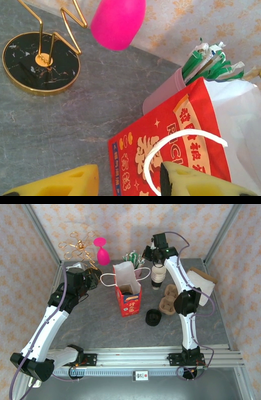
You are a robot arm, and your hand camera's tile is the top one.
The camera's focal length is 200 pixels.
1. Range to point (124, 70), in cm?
about 53.7 cm
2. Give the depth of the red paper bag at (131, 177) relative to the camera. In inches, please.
about 12.5 in
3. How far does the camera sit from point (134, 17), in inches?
about 12.2 in
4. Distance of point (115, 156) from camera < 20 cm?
no
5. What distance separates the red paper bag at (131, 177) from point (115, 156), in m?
about 0.079 m
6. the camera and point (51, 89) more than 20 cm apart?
yes
